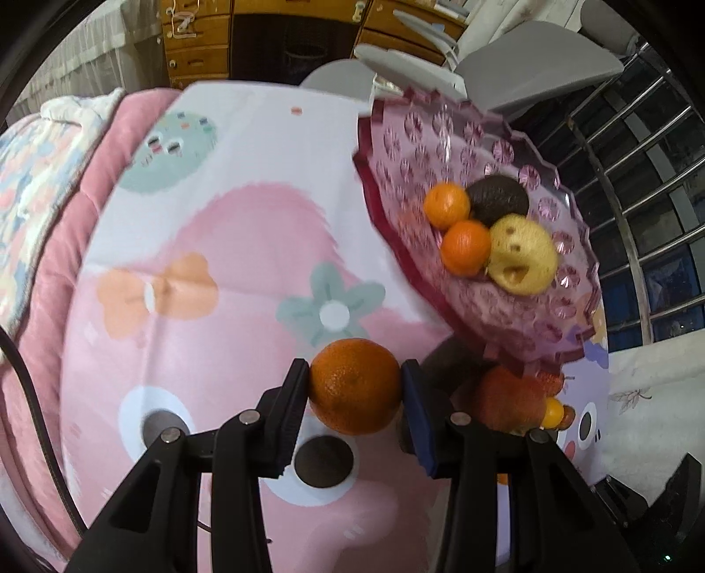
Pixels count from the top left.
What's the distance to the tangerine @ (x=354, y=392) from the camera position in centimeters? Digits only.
10.7
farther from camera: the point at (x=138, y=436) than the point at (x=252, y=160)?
No.
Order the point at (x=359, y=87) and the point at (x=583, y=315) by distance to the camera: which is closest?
point at (x=583, y=315)
